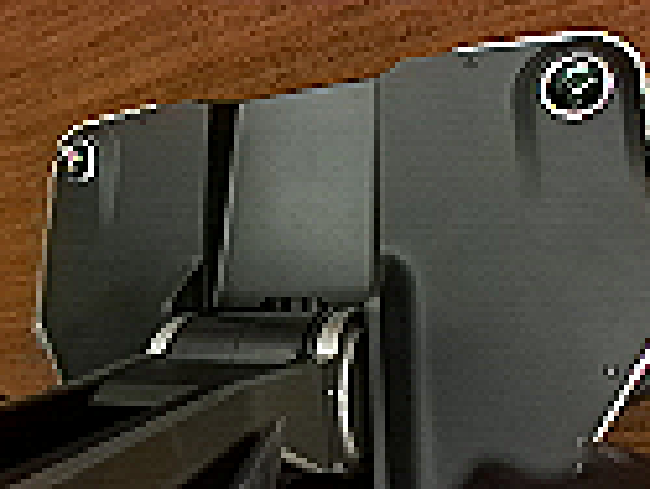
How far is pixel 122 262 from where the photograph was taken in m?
0.55

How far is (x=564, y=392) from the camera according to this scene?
365mm

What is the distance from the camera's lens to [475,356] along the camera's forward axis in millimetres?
384

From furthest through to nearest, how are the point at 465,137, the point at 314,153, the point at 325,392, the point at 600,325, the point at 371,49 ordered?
the point at 371,49, the point at 314,153, the point at 465,137, the point at 600,325, the point at 325,392

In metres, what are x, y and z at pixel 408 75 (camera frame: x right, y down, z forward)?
(0.078, -0.158, 0.435)

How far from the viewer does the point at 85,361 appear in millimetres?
543

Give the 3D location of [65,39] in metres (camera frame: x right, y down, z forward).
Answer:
(-0.478, -0.381, 0.905)

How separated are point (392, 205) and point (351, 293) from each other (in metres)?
0.09

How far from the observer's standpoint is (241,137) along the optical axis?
536 millimetres

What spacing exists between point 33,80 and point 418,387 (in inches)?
36.56

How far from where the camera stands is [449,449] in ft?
1.24

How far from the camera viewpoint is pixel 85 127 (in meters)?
0.58

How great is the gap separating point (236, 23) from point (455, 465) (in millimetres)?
701

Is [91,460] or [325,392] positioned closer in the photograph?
[91,460]

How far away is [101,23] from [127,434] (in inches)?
35.23

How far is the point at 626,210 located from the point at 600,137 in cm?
6.3

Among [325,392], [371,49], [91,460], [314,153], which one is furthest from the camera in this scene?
[371,49]

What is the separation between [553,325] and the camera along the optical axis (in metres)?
0.37

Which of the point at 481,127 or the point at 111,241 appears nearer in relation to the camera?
the point at 481,127

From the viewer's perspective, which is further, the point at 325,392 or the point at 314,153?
the point at 314,153

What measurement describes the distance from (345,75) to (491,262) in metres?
0.33

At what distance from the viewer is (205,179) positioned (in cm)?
52.1

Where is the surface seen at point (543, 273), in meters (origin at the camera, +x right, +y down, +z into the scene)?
(0.181, 0.024, 0.379)
